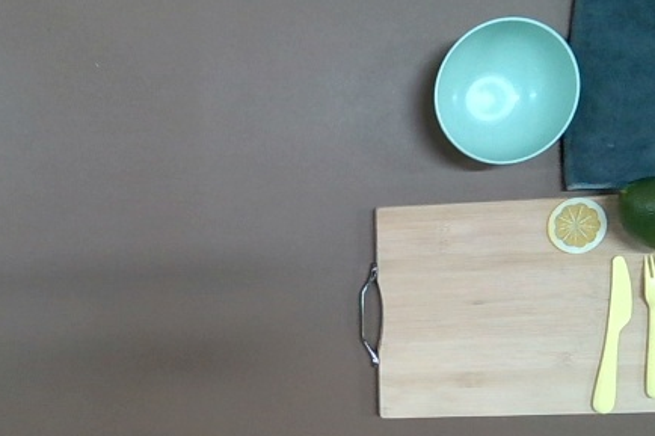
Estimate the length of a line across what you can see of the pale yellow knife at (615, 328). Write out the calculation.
Real span: about 16.6 cm
Endpoints: (604, 411), (625, 261)
Span in the image = sqrt((625 - 604)^2 + (411 - 261)^2) = 151 px
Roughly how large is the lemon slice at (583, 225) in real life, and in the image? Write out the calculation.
Real span: about 5.8 cm
Endpoints: (548, 225), (605, 225)
Span in the image = 605 - 548 = 57 px
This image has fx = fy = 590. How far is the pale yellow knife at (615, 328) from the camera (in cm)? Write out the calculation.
Distance = focal length * real span / span in the image = 590 * 16.6 / 151 = 64.9 cm
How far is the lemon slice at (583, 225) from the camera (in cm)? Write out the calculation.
Distance = focal length * real span / span in the image = 590 * 5.8 / 57 = 60.0 cm
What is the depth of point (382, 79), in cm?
60.3
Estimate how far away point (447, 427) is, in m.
0.66
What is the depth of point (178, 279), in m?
0.66
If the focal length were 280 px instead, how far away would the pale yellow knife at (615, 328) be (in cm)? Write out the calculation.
Distance = focal length * real span / span in the image = 280 * 16.6 / 151 = 30.8 cm
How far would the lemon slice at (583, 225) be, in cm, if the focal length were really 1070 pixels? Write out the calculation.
Distance = focal length * real span / span in the image = 1070 * 5.8 / 57 = 108.9 cm
